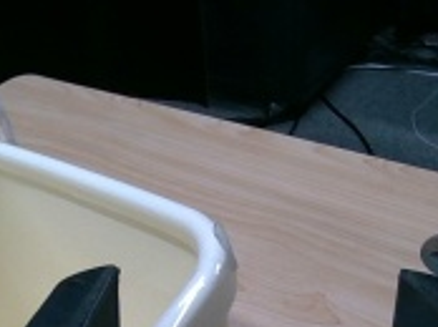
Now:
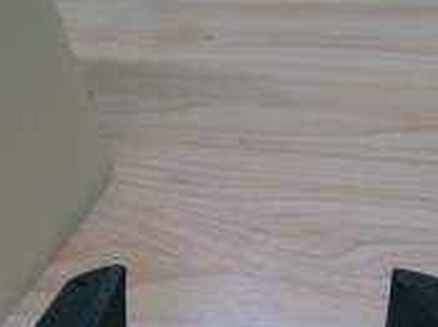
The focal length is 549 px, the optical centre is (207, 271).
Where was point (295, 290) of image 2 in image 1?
out of view
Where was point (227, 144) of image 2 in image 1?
out of view
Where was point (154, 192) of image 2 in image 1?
out of view
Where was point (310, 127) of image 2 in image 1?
out of view
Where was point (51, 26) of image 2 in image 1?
out of view
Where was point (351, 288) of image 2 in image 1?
out of view
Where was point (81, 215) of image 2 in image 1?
out of view
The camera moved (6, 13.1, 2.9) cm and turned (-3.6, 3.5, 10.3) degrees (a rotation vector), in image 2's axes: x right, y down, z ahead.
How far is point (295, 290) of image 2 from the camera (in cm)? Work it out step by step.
Same point in image 1: out of view, so can't triangulate
Depth ≈ 18.9 cm
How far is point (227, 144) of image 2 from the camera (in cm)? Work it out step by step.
Same point in image 1: out of view, so can't triangulate
Depth ≈ 24.9 cm
